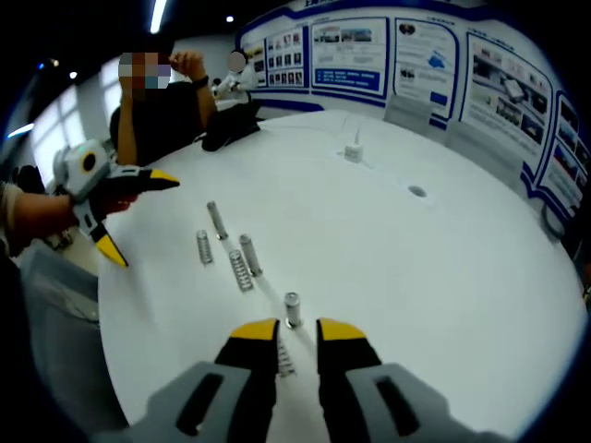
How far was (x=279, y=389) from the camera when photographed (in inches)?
4.91

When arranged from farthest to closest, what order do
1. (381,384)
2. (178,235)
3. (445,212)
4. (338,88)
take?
(338,88) > (445,212) > (178,235) > (381,384)

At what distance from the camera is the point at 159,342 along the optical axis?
0.470 feet

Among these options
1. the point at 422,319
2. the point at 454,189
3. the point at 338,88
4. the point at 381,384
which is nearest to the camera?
the point at 381,384

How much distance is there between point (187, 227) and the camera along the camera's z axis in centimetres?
27.5

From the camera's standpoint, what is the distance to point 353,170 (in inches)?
15.55

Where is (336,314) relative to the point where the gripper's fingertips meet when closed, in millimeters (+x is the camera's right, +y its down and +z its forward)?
(34, 25, 54)

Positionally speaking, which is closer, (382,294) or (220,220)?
(382,294)

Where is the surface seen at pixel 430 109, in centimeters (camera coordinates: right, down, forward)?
(116.6, -104.6, 118.2)

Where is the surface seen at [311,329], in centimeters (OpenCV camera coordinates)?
(1.2, 9.7, 16.9)

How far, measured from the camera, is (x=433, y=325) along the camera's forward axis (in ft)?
0.512

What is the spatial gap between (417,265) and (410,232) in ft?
0.203

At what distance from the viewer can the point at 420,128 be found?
1.308 m

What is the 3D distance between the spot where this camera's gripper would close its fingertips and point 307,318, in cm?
5.9

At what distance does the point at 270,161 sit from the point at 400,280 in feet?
1.194

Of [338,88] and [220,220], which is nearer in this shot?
[220,220]

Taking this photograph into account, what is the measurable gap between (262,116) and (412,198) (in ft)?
13.853

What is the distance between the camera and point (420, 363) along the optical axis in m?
0.129

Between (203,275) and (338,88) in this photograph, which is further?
(338,88)

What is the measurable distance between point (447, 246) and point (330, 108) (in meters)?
2.674

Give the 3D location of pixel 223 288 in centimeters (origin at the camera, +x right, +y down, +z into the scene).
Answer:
(-8.6, 6.9, 20.1)

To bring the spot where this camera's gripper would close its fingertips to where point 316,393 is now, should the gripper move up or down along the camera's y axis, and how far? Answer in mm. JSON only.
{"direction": "down", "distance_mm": 81}

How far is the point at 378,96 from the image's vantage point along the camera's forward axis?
5.503 ft

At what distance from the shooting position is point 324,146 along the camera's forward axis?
1.640 ft

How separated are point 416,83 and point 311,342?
219.4 centimetres

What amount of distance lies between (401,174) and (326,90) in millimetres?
2486

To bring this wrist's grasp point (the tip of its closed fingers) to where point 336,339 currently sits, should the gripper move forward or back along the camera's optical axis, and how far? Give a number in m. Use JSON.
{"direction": "back", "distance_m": 0.052}
